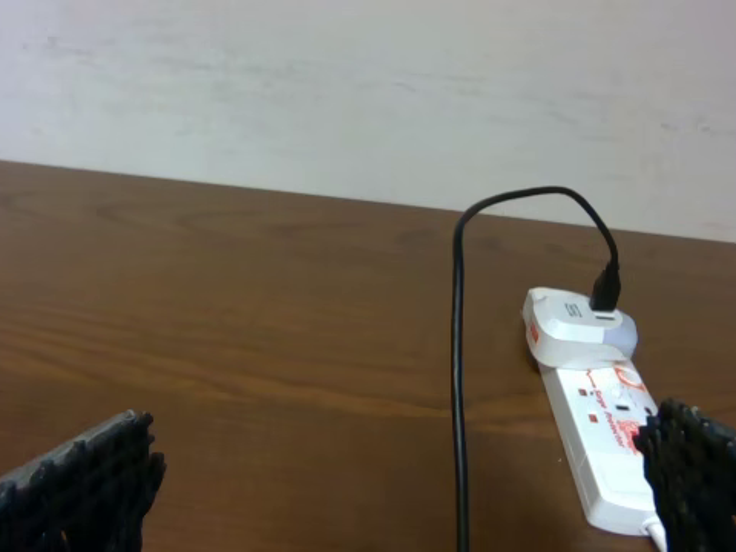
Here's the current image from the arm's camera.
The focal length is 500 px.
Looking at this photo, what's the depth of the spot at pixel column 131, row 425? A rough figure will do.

9 centimetres

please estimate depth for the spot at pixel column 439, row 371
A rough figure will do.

37 centimetres

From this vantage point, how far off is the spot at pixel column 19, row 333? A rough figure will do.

38 centimetres

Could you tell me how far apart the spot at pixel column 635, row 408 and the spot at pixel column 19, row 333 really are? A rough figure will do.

44 centimetres

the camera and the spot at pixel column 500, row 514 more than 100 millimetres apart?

yes

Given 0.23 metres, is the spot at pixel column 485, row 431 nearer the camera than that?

no

